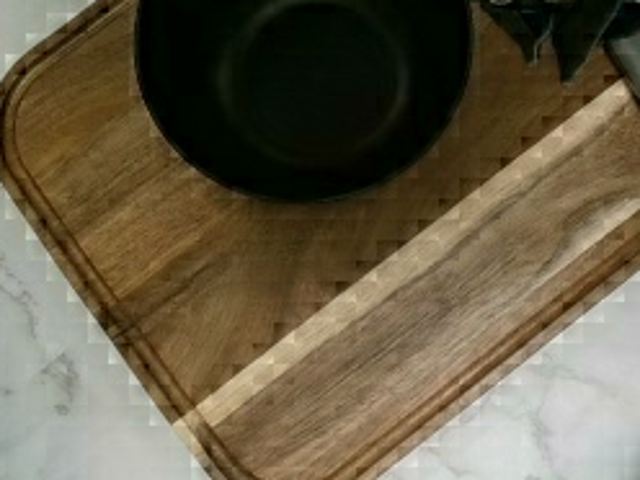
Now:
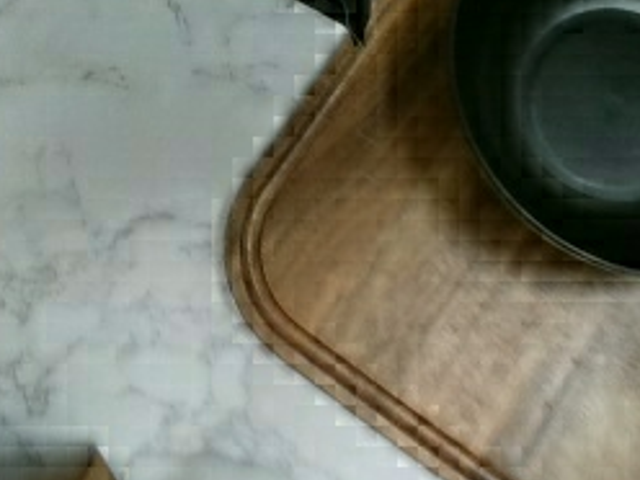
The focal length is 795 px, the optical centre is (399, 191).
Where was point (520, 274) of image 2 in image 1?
[201, 181]
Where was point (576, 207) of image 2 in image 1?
[254, 143]
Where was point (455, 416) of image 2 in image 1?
[113, 266]
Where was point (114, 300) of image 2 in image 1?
out of view
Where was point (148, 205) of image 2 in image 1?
out of view
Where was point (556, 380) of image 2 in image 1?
[198, 265]
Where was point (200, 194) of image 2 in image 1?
[3, 59]
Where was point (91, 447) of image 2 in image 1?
out of view
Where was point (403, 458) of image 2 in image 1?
[76, 289]
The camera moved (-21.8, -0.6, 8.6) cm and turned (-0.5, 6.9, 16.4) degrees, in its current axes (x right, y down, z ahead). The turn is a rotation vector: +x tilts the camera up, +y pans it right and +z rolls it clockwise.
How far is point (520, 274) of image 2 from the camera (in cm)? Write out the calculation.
Match in image 1: (201, 181)
Lens distortion: small
Without the rotation = (201, 181) rotated by (0.5, -6.9, -16.4) degrees = (102, 246)
Disparity in x = 102 - 520 = -418 px
Pixels from centre = 102 - 399 = -297 px
Depth = (focal length · move right - pixels from centre · move ahead) / disparity = (795 · (-21.8) - (-297) · 8.6) / (-418) = (-17331 - (-2554.2)) / (-418) = -14776.8 / (-418) = 35.4 cm
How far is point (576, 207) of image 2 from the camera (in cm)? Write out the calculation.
Match in image 1: (254, 143)
Lens distortion: small
Without the rotation = (254, 143) rotated by (0.5, -6.9, -16.4) degrees = (145, 193)
Disparity in x = 145 - 576 = -431 px
Pixels from centre = 145 - 399 = -254 px
Depth = (focal length · move right - pixels from centre · move ahead) / disparity = (795 · (-21.8) - (-254) · 8.6) / (-431) = (-17331 - (-2184.4)) / (-431) = -15146.6 / (-431) = 35.1 cm
